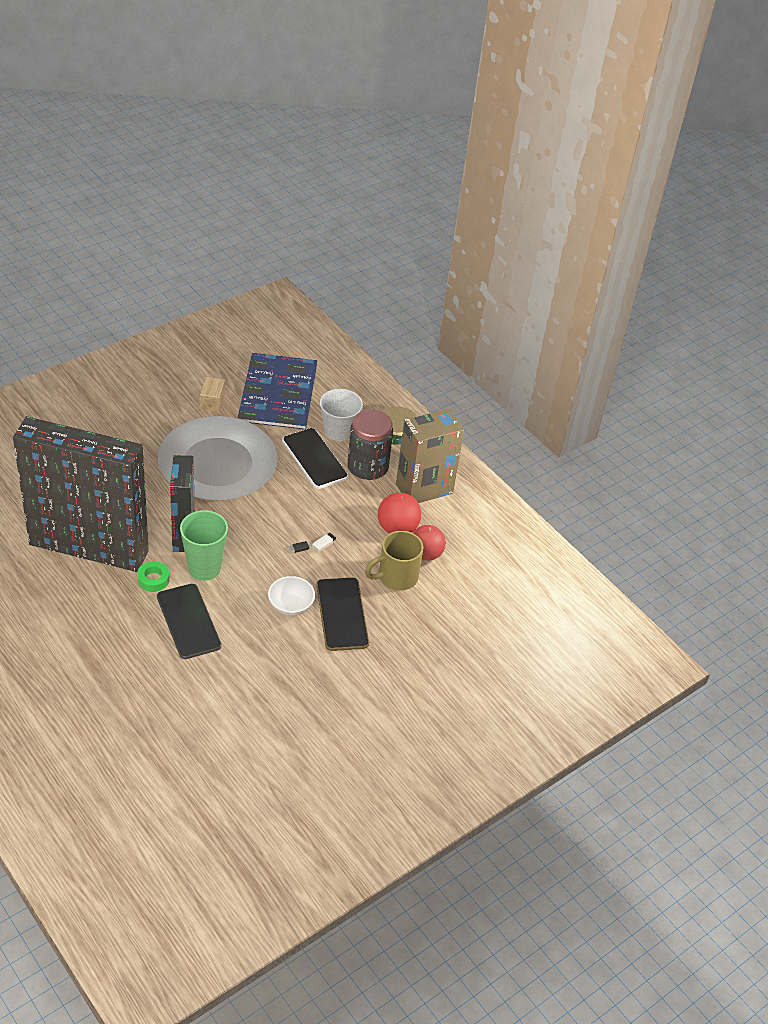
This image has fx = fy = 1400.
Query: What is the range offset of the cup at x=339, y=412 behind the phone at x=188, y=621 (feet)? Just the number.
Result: 1.2
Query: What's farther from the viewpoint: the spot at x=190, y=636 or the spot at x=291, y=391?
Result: spot at x=291, y=391
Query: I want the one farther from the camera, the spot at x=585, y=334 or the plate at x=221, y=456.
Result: spot at x=585, y=334
